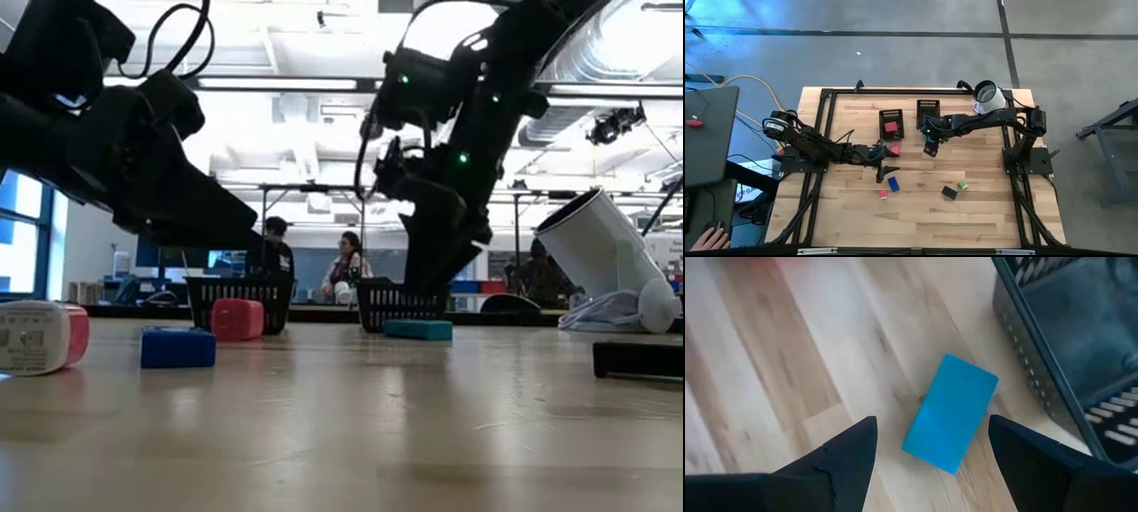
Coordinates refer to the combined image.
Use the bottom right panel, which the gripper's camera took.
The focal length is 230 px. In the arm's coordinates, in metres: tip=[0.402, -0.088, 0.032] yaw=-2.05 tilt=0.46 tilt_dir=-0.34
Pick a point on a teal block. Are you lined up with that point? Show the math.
Teal block: at (950, 413)
Where the gripper would land: (936, 421)
Gap right in the picture ≈ 0.008 m
Gap up in the picture ≈ 0.005 m
Picture right, in the arm's axes = (cos(yaw), sin(yaw)) = (cos(-2.05), sin(-2.05)) = (-0.461, -0.887)
Picture up, in the arm's axes = (-sin(yaw), cos(yaw)) = (0.887, -0.461)
Move = gap right × picture right + gap up × picture up = 0.008 × (-0.461, -0.887) + 0.005 × (0.887, -0.461) = (0.001, -0.009) m
Goal = tip + move = (0.402, -0.088) + (0.001, -0.009) = (0.403, -0.097) m
Distance to move = √(0.001² + (-0.009)²) = 0.009 m
Lined up (within 0.02 m)? 0.009 < 0.02, so yes
